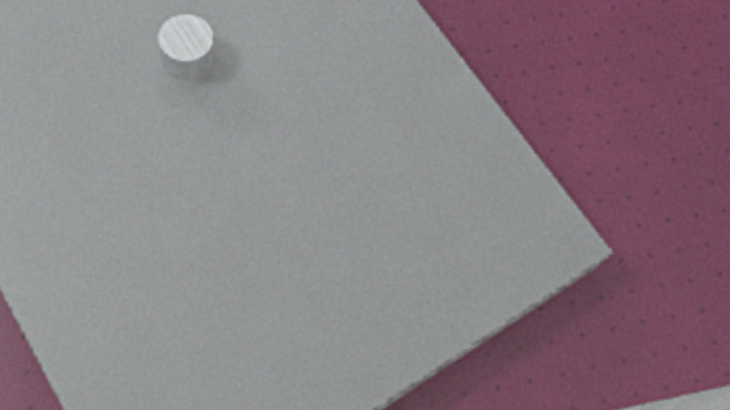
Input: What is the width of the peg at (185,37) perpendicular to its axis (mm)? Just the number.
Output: 17
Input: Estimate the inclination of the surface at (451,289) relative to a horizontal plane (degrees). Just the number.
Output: 0
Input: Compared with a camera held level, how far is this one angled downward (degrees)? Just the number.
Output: 67
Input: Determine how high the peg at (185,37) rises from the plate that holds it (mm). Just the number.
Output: 13
